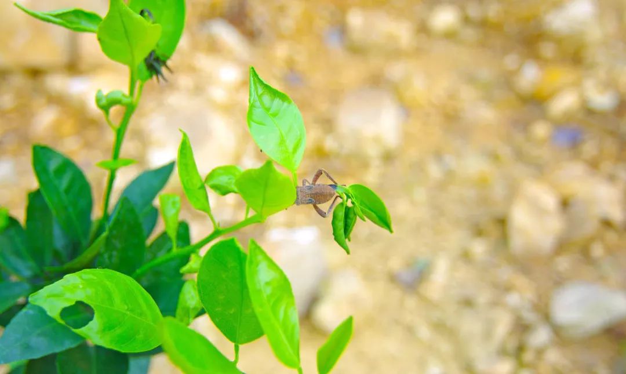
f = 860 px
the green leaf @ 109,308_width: 3.2 centimeters.
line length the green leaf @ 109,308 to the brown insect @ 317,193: 10.8 centimeters.
